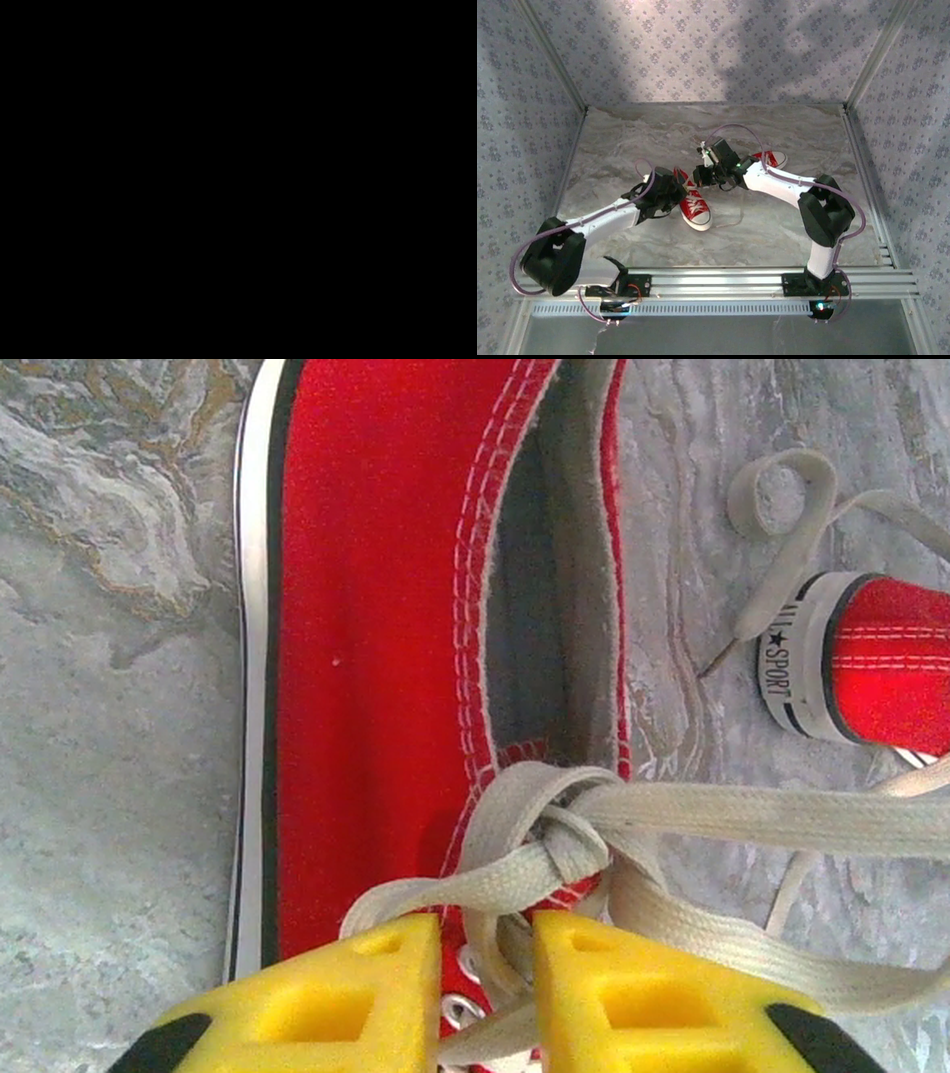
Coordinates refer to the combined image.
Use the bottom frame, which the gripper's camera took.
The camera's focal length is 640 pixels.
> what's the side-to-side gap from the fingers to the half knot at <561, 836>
right: 1.1 cm
